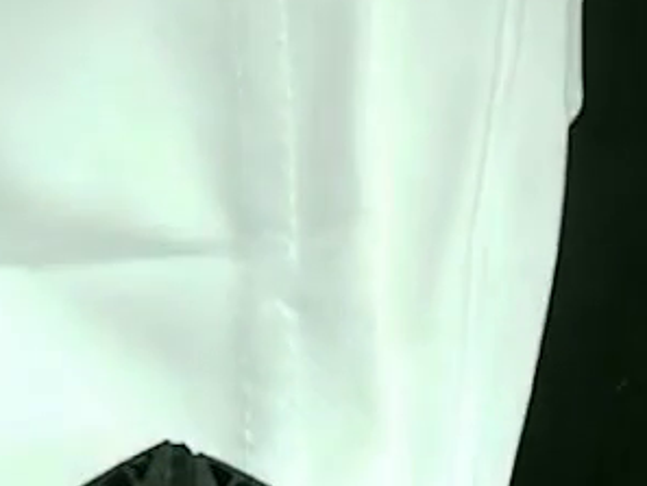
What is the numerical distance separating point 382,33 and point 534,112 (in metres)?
0.031

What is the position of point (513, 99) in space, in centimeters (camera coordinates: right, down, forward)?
(3.2, -2.4, 17.5)

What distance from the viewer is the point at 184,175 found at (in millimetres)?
160

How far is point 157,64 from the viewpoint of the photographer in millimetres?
160

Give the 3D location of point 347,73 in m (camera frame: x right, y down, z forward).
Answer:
(0.004, -0.027, 0.162)

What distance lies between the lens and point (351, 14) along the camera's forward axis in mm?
165

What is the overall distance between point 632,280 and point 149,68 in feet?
0.299

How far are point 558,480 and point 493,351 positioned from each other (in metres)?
0.028

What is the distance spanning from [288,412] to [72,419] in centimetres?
3.5

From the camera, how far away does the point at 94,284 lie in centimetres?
15.9

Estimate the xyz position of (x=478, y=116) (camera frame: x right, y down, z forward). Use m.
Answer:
(0.026, -0.021, 0.172)

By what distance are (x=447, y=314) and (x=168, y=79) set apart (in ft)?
0.197

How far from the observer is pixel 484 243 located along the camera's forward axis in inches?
6.74

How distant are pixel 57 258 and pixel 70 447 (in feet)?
0.102

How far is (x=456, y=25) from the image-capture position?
0.563 feet

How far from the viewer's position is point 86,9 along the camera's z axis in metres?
0.160

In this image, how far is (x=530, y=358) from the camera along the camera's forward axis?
0.576 feet

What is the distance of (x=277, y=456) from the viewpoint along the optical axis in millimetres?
157
